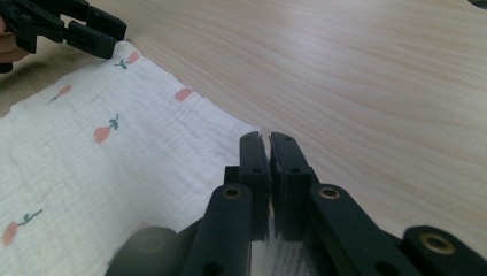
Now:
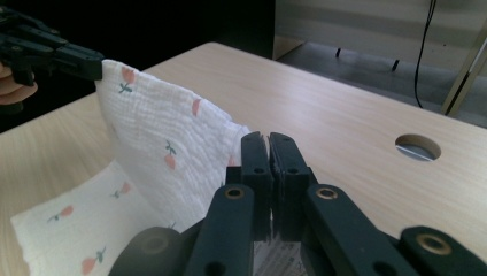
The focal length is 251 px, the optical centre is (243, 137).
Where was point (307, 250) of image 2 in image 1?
on the gripper
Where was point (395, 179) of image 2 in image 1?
[471, 43]
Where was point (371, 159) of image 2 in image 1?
[427, 22]
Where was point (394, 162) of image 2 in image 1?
[467, 21]
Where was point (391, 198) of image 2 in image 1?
[465, 68]
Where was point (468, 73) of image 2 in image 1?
out of view
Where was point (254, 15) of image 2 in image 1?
out of view
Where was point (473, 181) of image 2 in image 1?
out of view
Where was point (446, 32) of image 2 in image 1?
out of view
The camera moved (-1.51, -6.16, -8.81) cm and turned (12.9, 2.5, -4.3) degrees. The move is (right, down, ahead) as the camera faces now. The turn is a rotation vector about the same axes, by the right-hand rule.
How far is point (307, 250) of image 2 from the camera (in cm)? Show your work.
Match in image 1: it moves with the camera, so can't triangulate
Depth by eye ~ 7.0 cm
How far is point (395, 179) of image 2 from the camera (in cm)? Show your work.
Match in image 1: (471, 43)
Lens distortion: small
Corrected for the turn = (471, 43) rotated by (-12.9, -2.5, 4.3) degrees = (446, 121)
Shift in y = 121 - 179 = -58 px
Pixels from centre = 121 - 137 = -16 px
Depth = (focal length * move down - pixels from centre * move ahead) / shift = (251 * (-6.16) - (-16) * (-8.81)) / (-58) = (-1546.16 - 140.96) / (-58) = -1687.12 / (-58) = 29.1 cm
